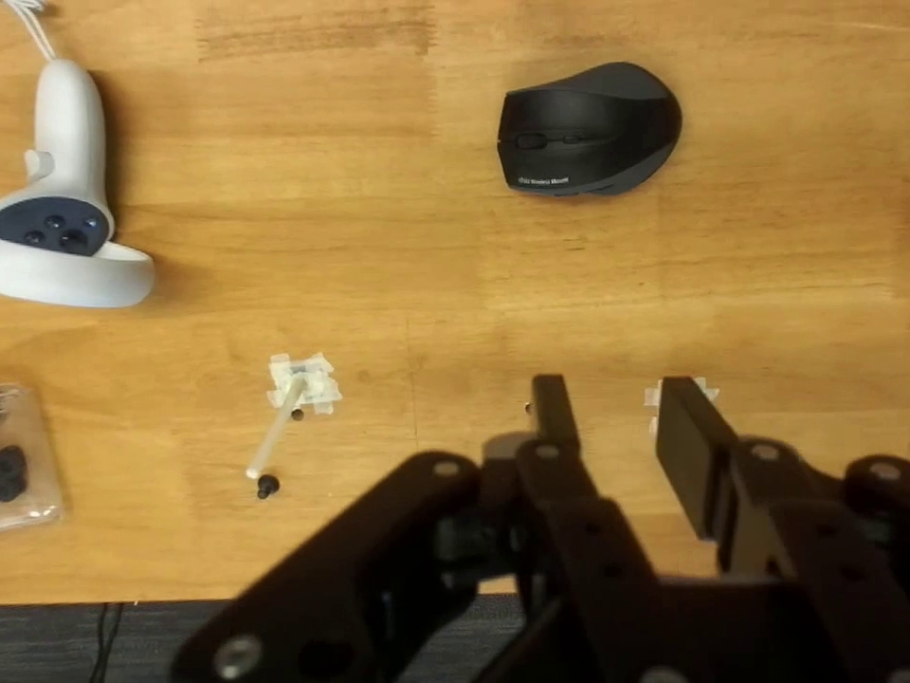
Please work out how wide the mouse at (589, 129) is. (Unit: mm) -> Probably around 68 millimetres.
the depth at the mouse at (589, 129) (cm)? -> 37.8 centimetres from the camera.
